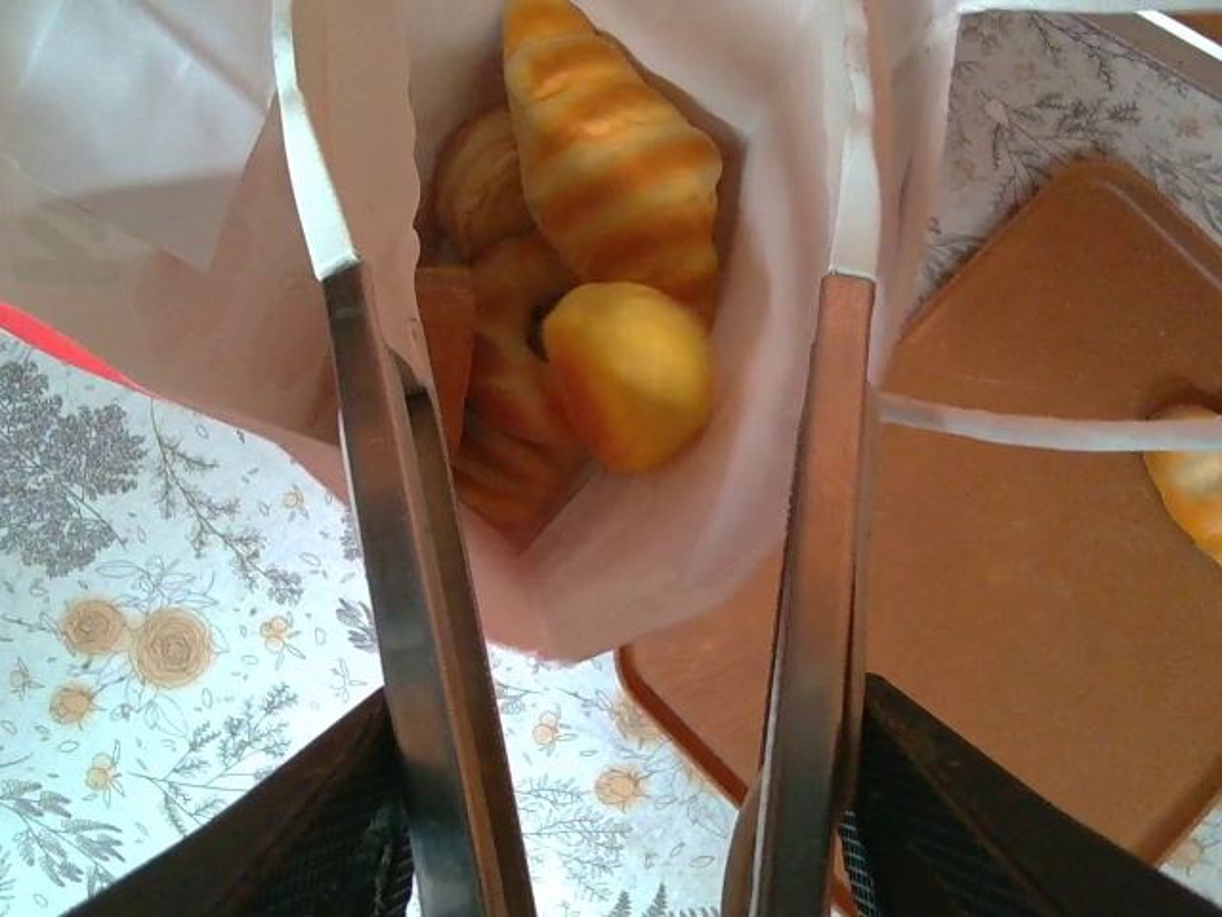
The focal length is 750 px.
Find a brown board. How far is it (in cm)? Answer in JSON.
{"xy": [1041, 606], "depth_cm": 37.4}
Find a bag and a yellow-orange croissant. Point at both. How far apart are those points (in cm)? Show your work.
Bag: at (138, 144), depth: about 13.6 cm
Yellow-orange croissant: at (621, 176), depth: about 26.6 cm
Offset in the image plane: about 10.1 cm
Depth offset = 26.6 - 13.6 = 13.0 cm
Total distance = sqrt(offset in the image plane^2 + depth offset^2) = sqrt(10.1^2 + 13.0^2) = 16.5 cm
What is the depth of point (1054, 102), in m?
0.40
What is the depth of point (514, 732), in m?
0.37
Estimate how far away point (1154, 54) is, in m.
0.41
